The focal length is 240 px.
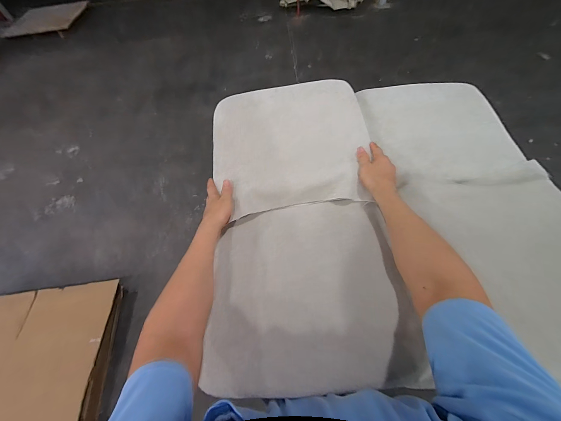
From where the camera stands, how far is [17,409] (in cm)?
119.9

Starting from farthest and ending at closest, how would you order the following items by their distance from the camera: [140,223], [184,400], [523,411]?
[140,223] → [184,400] → [523,411]

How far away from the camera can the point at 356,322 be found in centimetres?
43.5

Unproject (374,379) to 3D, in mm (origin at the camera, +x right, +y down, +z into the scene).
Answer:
(155, 278, 389)

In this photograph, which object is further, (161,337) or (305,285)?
(305,285)

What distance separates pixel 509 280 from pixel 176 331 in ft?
2.067

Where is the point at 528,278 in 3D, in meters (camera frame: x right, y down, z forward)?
(0.493, 0.134, 0.469)

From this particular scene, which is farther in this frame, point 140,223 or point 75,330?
point 140,223

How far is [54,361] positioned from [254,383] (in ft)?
5.254

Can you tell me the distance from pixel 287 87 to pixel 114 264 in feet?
5.919

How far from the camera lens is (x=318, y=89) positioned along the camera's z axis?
0.711m

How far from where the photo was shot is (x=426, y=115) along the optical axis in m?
0.732

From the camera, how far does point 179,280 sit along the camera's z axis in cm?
41.9

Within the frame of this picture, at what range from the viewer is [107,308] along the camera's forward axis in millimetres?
1449

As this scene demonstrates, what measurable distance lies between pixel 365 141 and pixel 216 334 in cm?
58.4

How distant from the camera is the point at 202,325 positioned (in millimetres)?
395

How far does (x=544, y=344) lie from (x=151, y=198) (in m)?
2.283

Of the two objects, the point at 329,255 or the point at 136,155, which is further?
the point at 136,155

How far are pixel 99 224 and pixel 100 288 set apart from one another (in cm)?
66.5

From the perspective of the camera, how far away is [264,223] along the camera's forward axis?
1.916 feet

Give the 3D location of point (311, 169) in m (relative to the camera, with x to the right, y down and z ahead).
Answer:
(0.079, -0.103, 0.591)

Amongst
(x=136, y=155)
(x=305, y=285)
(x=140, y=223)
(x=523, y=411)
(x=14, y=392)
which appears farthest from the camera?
(x=136, y=155)

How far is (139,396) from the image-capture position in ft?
0.882
